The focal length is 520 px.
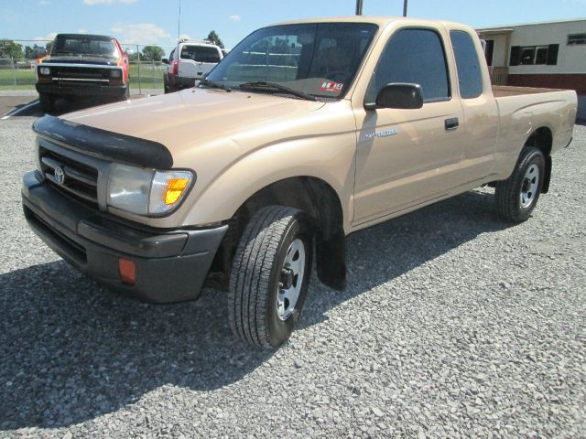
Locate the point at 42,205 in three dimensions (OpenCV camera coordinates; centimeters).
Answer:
(-138, -8, 289)

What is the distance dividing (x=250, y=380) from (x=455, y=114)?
2.55m

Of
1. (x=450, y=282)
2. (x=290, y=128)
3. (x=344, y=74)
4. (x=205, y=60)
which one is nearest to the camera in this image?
(x=290, y=128)

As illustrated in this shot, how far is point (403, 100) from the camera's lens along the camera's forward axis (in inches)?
125

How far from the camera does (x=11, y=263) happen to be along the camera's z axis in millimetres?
3920

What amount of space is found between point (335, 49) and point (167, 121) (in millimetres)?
1375

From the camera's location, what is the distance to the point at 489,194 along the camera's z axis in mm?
6742

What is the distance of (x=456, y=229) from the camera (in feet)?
17.3

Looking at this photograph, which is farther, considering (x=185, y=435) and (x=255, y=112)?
(x=255, y=112)

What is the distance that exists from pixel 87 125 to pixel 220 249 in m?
0.98

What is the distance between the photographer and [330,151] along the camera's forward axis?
9.93ft

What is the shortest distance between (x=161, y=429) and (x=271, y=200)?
141cm

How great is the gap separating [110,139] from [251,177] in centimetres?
71

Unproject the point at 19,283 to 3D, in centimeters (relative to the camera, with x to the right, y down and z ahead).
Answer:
(-187, 44, 358)

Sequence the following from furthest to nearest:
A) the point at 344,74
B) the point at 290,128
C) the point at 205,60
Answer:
the point at 205,60 → the point at 344,74 → the point at 290,128

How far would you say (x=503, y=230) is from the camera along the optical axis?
17.3 ft

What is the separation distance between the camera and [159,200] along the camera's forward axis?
2375 mm

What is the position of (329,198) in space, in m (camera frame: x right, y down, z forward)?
(0.22, -0.13, 3.19)

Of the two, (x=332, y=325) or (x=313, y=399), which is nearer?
(x=313, y=399)

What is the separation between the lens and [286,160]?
275 cm

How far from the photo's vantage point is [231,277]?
2.69 meters

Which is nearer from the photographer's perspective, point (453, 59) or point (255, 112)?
point (255, 112)

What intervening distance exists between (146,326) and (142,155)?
4.06 ft
